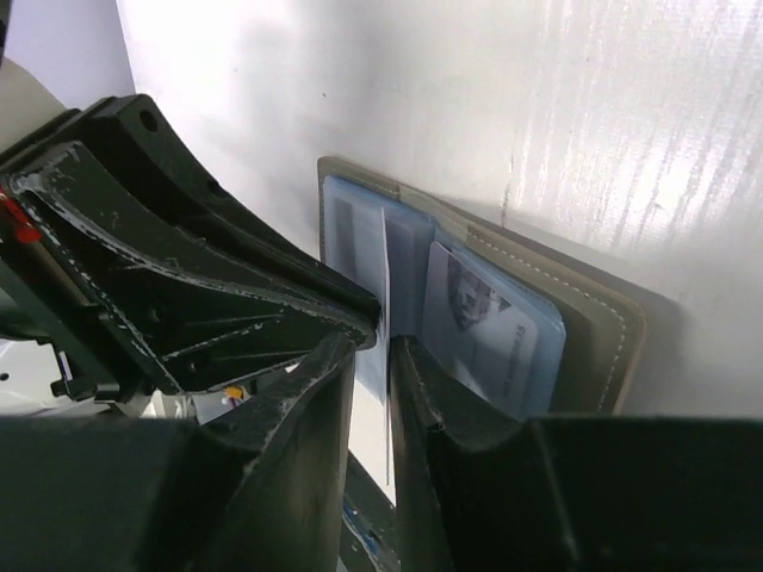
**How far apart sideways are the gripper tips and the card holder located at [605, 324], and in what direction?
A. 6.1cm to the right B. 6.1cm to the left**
A. 6.1cm to the right

